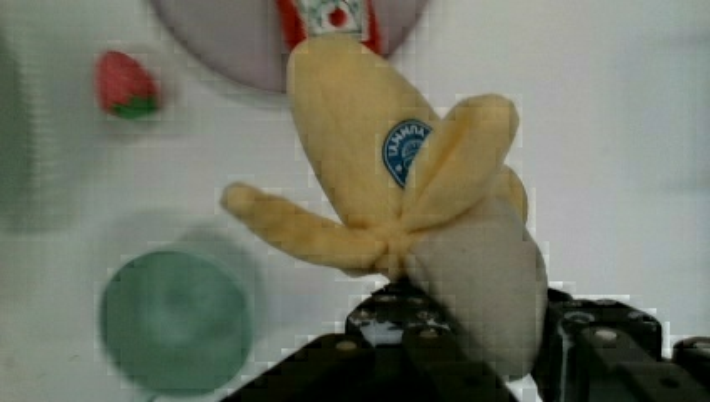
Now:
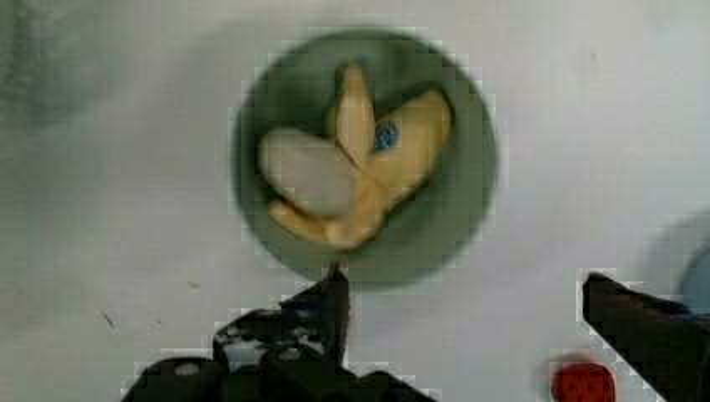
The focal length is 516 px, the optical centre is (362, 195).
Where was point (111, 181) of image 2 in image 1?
out of view
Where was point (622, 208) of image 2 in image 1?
out of view
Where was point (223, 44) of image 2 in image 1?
out of view
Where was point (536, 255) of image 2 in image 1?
[648, 103]
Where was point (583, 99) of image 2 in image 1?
out of view
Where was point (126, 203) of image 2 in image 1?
out of view
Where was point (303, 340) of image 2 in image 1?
on the gripper
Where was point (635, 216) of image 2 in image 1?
out of view
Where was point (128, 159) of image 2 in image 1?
out of view
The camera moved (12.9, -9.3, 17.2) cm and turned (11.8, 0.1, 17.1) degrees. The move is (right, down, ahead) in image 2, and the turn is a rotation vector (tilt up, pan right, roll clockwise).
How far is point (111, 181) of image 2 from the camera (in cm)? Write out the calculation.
In image 1: out of view, so can't triangulate
Depth: about 31.0 cm
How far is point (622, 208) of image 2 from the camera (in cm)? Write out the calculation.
In image 1: out of view, so can't triangulate
Depth: about 30.7 cm
